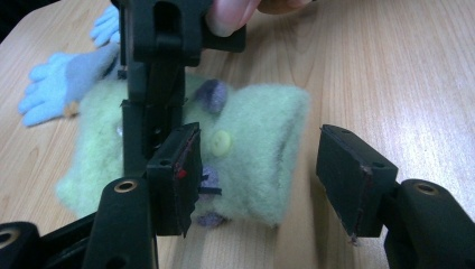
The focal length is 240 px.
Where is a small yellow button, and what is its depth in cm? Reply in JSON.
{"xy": [222, 141], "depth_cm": 9.8}
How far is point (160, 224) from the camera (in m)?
0.067
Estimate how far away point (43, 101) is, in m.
0.230
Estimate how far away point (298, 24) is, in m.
0.170
